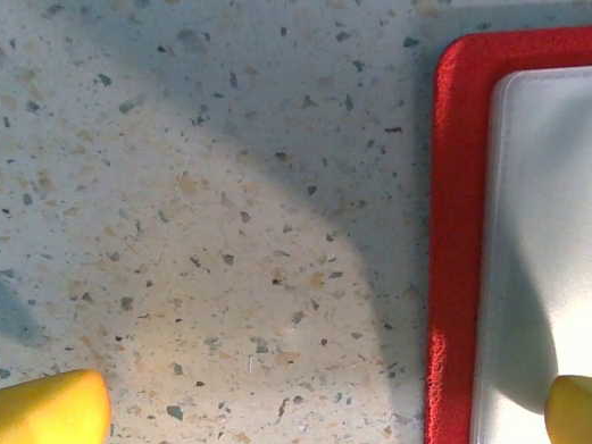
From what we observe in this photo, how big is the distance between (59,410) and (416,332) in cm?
7.0

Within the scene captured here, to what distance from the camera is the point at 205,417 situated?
0.102 metres

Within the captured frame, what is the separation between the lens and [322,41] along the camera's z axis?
0.078 meters

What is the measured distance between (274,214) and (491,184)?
4.1 centimetres

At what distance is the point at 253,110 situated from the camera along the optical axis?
3.21 inches

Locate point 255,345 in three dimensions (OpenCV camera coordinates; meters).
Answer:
(-0.009, 0.027, 0.096)

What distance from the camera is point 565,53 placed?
72 mm

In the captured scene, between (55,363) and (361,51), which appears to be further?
(55,363)

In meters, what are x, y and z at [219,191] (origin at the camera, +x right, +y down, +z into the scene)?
(-0.015, -0.006, 0.086)

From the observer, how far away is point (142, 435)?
0.342ft

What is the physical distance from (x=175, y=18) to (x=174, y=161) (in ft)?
0.081

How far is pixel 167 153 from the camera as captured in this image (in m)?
0.085

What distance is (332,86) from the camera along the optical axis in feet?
0.261

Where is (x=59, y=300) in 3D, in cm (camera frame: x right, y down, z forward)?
(-5.0, 1.7, 9.5)

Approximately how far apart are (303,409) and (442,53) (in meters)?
0.079

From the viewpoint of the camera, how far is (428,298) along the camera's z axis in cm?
8.9

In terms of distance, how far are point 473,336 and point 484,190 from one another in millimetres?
31

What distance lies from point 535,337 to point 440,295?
22 millimetres

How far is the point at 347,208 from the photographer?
86mm

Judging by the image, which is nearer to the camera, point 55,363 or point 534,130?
point 534,130
